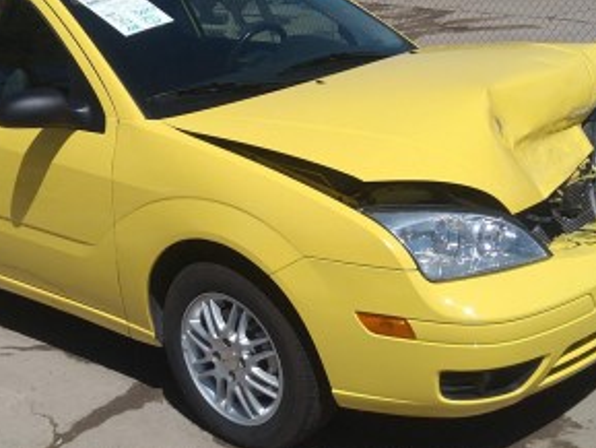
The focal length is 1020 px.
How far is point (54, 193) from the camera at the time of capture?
373 cm

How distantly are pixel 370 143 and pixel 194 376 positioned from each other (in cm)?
106

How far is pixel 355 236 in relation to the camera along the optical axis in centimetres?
292

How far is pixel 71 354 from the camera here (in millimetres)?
4350

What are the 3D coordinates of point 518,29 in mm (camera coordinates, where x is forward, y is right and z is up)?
(12082, 2605, 2294)

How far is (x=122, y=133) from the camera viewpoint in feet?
11.5

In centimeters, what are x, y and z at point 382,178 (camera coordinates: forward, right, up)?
(298, 25, 13)

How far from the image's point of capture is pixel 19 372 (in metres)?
4.20

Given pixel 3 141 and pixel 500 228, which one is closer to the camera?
pixel 500 228

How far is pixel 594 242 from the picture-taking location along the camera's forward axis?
3235 mm

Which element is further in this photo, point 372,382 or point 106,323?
point 106,323

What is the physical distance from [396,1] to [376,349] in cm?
1433

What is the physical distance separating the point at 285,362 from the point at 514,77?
1.29 m

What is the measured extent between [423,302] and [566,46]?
1809 millimetres

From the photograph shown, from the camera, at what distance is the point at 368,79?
149 inches

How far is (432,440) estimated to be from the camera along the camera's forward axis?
350 cm

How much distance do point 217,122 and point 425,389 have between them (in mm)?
1110

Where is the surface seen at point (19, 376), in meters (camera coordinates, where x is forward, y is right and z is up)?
(4.17, -1.15, -0.63)

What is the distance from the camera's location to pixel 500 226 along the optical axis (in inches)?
119

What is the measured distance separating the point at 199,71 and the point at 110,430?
136 centimetres
